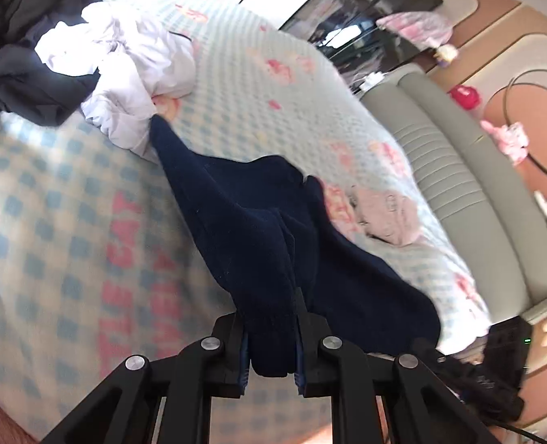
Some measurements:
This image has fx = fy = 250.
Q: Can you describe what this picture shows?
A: A black gripper holds a navy piece of cloth over a bed with a checked, floral sheet, with white and black fabric piled at the upper left and a padded headboard on the right.
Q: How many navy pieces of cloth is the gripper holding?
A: The gripper is holding one navy piece of cloth.
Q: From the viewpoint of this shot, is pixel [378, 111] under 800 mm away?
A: Nope.
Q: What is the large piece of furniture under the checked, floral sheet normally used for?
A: It is a bed, which is normally used for sleeping or resting.
